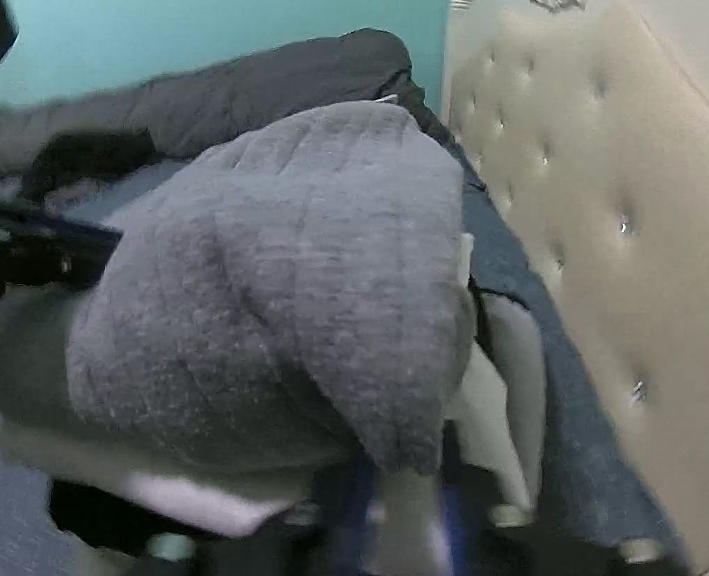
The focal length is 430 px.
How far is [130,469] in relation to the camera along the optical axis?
0.414ft

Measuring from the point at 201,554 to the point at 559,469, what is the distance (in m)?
0.270

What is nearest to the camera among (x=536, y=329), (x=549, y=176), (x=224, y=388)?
(x=224, y=388)

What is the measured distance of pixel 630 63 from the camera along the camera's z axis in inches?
10.65

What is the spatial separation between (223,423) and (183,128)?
3.360 ft

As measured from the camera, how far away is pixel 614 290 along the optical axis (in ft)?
1.034

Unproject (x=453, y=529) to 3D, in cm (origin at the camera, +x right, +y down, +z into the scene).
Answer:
(1.8, 4.6, 7.1)

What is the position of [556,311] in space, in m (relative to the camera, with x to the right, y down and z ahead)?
(0.215, 0.023, 0.423)

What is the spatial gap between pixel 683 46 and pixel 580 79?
15.3cm

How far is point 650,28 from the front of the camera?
24.2cm

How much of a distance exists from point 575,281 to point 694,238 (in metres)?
0.176

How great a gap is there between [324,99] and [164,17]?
69.5 cm

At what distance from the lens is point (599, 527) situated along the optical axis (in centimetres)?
21.0

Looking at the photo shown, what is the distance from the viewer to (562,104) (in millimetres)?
404

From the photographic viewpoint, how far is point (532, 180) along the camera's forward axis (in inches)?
19.65

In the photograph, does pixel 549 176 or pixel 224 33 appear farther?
pixel 224 33

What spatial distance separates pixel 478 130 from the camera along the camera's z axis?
746 millimetres

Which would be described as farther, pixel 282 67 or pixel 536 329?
pixel 282 67

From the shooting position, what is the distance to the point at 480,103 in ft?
2.393

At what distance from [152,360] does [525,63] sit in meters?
0.588

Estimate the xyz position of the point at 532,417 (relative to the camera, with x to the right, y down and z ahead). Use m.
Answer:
(0.105, 0.077, 0.232)

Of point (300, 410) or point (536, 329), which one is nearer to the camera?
point (300, 410)

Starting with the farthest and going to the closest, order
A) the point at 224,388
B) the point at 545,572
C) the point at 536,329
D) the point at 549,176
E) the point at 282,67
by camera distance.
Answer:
the point at 282,67
the point at 549,176
the point at 536,329
the point at 224,388
the point at 545,572
